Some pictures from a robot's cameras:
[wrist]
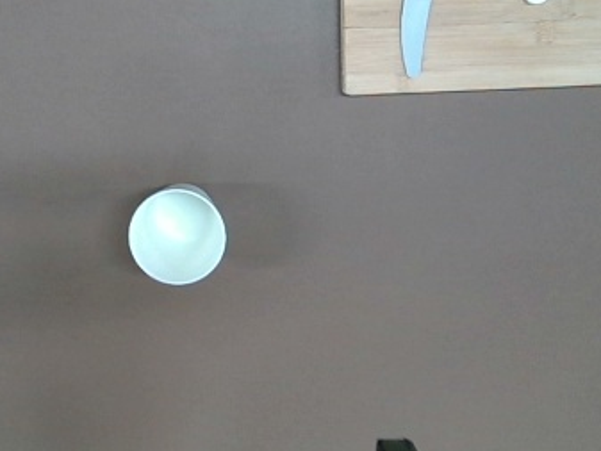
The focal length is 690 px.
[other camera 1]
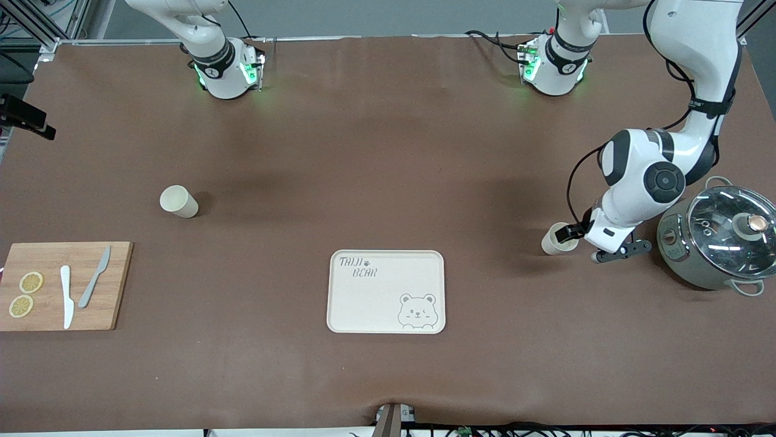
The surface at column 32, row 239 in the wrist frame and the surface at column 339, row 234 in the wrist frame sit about twenty-eight centimetres from each other.
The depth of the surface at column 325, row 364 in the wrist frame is sixty-six centimetres.
